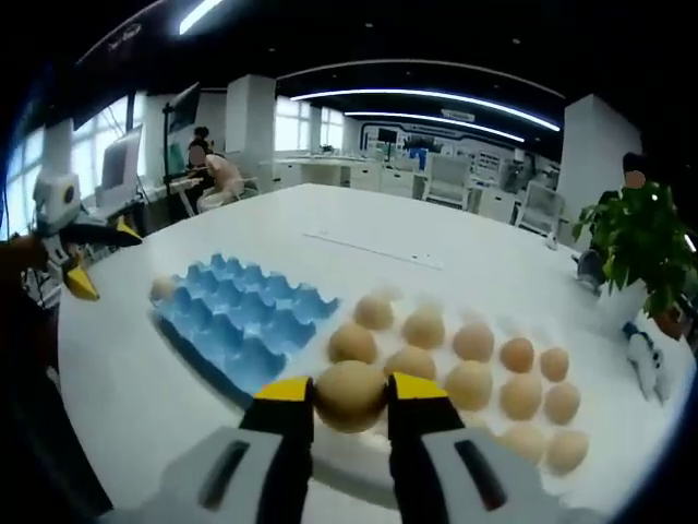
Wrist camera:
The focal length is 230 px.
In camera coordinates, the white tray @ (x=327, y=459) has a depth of 0.109 metres.
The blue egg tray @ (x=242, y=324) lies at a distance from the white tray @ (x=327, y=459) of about 0.154 metres.
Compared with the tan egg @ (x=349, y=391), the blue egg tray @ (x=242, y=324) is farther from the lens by 0.111 metres.
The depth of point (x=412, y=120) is 5.450 metres.
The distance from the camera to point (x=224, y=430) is 0.052 metres.
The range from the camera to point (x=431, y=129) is 5.437 metres.
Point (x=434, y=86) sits 3.284 metres from the camera.
